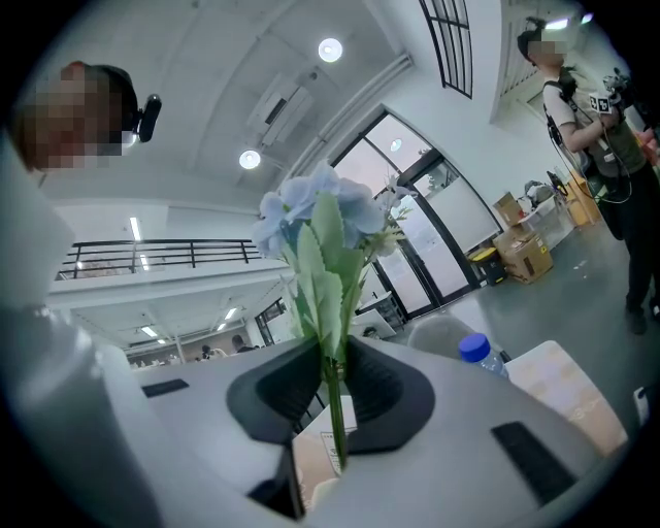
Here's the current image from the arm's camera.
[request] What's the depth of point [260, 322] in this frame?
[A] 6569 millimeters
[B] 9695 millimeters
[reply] A
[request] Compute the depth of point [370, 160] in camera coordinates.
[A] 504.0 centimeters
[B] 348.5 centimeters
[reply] B
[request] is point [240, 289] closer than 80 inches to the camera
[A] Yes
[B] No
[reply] B
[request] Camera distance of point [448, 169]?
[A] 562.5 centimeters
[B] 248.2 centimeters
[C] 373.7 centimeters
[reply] B
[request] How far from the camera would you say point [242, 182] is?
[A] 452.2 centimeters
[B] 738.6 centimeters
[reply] A
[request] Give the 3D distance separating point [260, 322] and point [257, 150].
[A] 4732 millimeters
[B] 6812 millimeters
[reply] B
